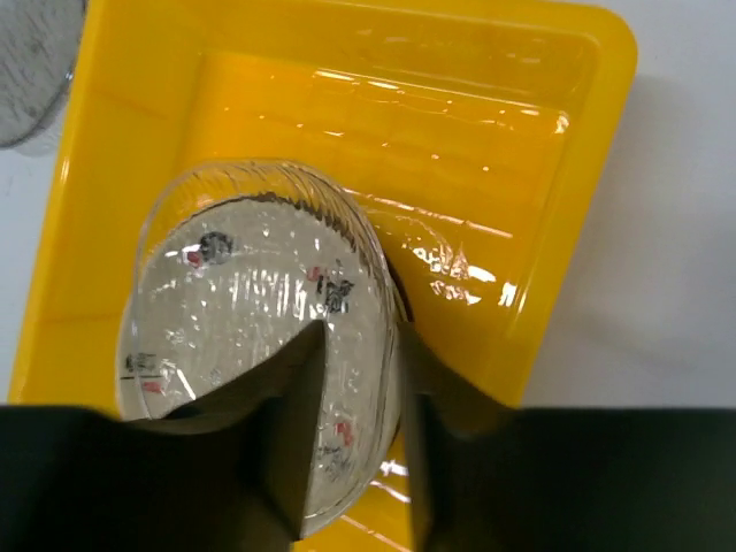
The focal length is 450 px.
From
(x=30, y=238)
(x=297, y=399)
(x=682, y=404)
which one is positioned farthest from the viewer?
(x=30, y=238)

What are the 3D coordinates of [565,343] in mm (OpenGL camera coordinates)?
(85, -32, -204)

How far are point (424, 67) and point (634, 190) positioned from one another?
108 mm

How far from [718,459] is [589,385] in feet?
0.614

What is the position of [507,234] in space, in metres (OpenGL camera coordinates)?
(0.060, 0.018, -0.209)

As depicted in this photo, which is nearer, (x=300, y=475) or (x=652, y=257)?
(x=300, y=475)

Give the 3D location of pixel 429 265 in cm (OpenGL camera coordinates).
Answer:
(2.5, 0.4, -22.2)

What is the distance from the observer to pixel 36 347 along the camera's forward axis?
237mm

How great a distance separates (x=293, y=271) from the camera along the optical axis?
0.196 m

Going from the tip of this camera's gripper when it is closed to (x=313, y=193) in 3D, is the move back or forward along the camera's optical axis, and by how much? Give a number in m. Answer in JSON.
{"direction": "forward", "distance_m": 0.045}

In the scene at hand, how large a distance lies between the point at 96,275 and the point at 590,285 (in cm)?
25.8

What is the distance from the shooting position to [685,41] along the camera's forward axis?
187 mm

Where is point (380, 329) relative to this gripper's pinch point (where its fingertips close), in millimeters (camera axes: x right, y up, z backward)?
(7, -4, -32)

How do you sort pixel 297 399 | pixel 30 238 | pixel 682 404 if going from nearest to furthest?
pixel 297 399 < pixel 682 404 < pixel 30 238

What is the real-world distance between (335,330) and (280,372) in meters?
0.092

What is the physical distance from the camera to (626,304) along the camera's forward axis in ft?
0.641

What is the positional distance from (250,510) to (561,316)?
0.173 metres

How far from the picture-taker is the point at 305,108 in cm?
24.5

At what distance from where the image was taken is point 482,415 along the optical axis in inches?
2.83

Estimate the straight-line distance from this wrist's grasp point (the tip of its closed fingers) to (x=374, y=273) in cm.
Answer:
3.9

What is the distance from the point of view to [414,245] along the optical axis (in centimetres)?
22.5

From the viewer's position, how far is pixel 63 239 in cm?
23.2

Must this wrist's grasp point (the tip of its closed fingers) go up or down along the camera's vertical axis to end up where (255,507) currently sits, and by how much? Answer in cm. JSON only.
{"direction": "down", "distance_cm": 1.6}

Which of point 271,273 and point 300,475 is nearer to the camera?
point 300,475

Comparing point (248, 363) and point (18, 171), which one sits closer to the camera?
point (248, 363)

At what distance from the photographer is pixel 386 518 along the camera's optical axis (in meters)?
0.230

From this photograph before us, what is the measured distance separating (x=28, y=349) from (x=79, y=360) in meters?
0.028
